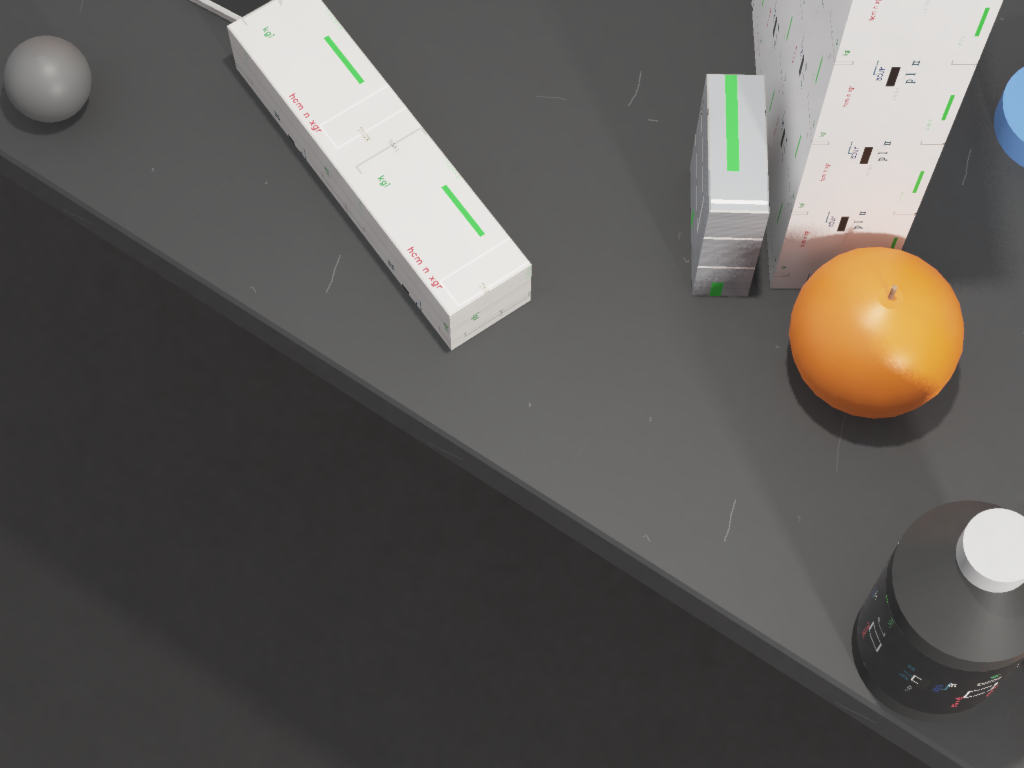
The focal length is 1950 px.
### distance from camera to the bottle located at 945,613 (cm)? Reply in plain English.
77.2 cm, roughly.

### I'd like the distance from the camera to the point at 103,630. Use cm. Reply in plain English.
Approximately 154.0 cm.

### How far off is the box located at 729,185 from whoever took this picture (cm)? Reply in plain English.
Roughly 87.9 cm.

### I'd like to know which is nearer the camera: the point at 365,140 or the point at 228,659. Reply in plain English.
The point at 365,140 is the nearer one.

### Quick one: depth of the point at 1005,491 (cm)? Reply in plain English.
Close to 91.3 cm.

